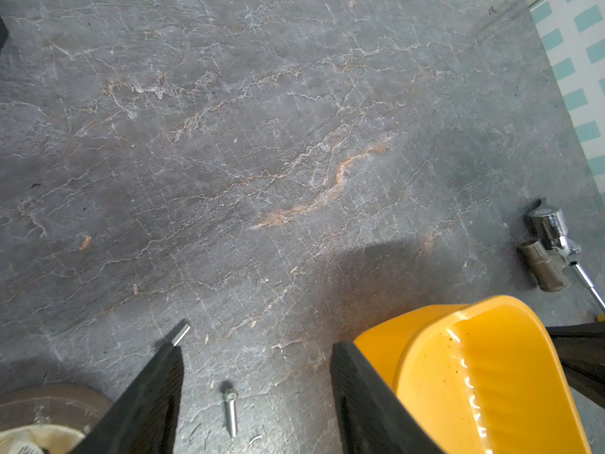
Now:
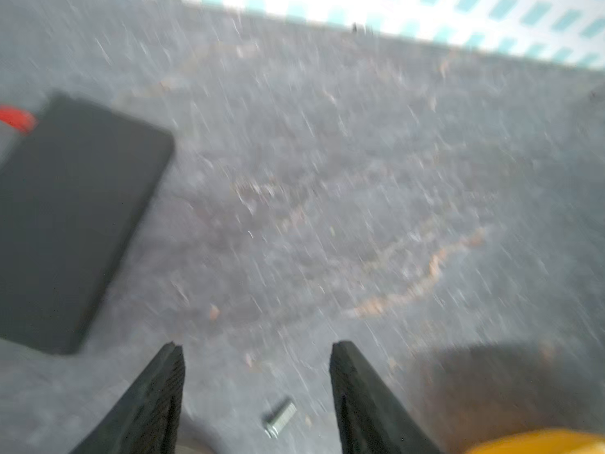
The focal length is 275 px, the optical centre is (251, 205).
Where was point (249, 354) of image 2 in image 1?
[135, 282]
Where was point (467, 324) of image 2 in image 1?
[366, 227]
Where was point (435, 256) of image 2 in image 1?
[342, 165]
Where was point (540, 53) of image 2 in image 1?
out of view
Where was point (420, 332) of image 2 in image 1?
[322, 239]
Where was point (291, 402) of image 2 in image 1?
[187, 324]
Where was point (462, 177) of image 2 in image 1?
[372, 84]
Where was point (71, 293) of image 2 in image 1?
out of view
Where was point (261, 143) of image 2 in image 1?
[144, 30]
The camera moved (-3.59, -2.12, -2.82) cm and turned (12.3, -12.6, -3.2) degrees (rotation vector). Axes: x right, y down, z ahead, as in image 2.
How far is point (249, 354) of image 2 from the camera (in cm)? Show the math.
In image 1: (135, 282)
Lens distortion: small, but non-square pixels can throw off triangulation
Estimated depth ≈ 19.6 cm
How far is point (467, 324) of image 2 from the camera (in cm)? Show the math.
In image 1: (366, 227)
Lens distortion: small, but non-square pixels can throw off triangulation
Estimated depth ≈ 23.5 cm
